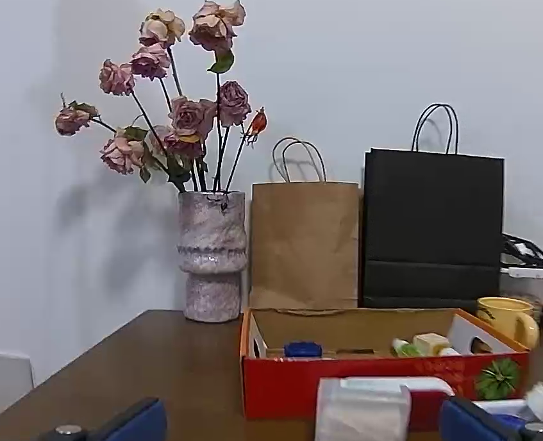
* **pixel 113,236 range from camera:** 100.3 cm
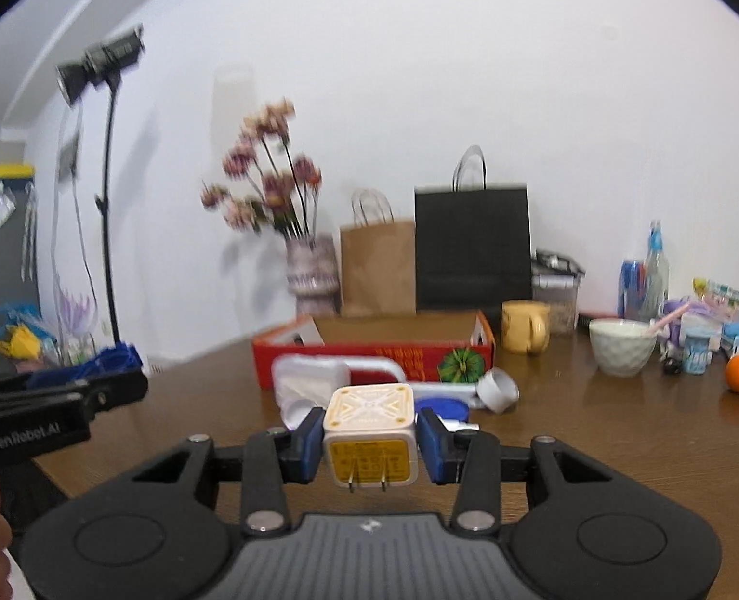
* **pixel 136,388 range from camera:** 15.4 cm
